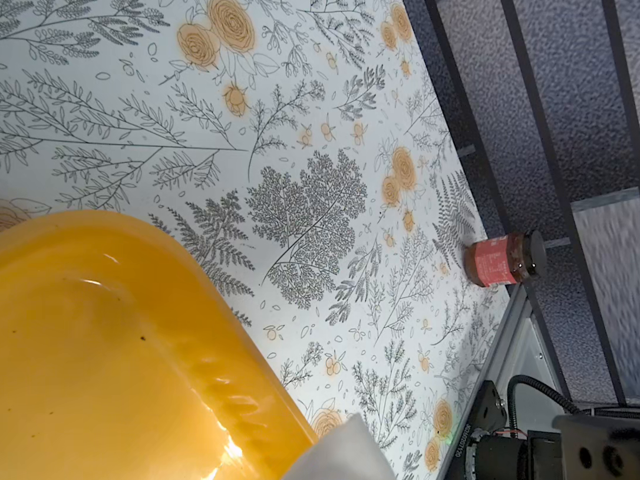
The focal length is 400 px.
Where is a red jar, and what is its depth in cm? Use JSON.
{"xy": [502, 260], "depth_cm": 47.7}
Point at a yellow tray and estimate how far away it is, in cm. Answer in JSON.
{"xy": [63, 356], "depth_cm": 19.7}
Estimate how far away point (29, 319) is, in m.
0.189
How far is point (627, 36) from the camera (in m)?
0.433
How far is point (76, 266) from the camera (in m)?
0.200
